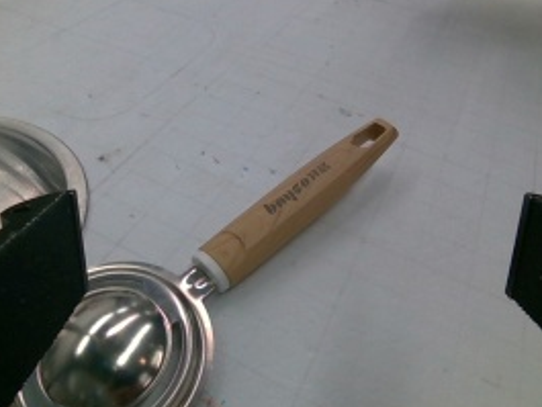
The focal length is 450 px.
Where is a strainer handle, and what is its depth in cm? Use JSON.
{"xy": [307, 193], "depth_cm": 20.0}
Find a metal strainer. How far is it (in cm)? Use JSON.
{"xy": [117, 377], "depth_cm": 15.0}
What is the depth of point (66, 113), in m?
0.259
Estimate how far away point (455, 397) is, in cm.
16.1
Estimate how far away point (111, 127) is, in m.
0.253
